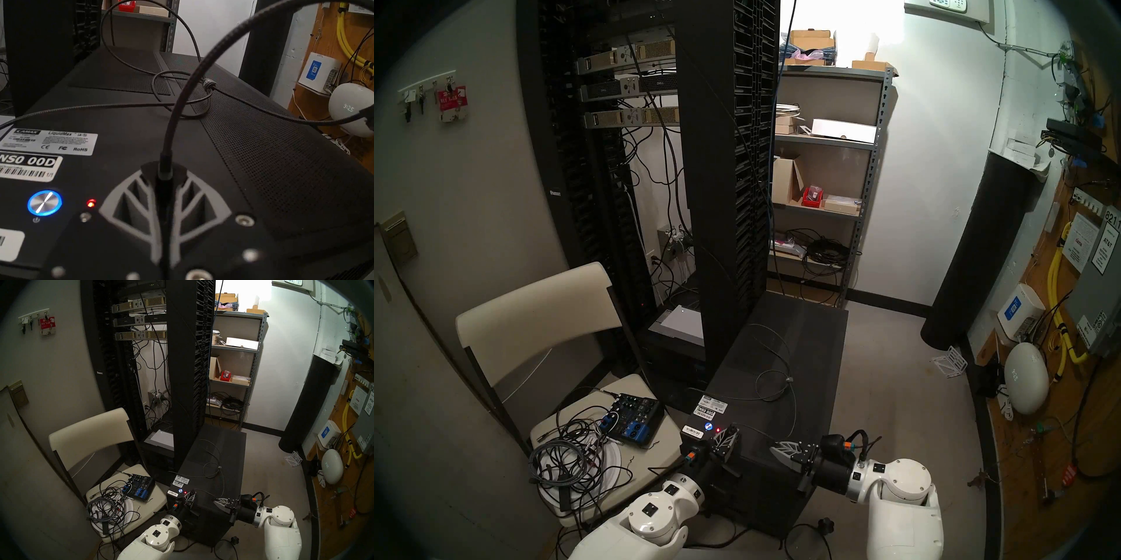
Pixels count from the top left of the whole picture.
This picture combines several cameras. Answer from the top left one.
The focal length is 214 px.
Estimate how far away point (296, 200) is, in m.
0.133
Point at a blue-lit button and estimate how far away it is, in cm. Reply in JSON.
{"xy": [43, 203], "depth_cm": 10.6}
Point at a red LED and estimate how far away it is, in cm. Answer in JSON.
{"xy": [91, 203], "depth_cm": 11.2}
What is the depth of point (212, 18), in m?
1.603
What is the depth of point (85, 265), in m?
0.060
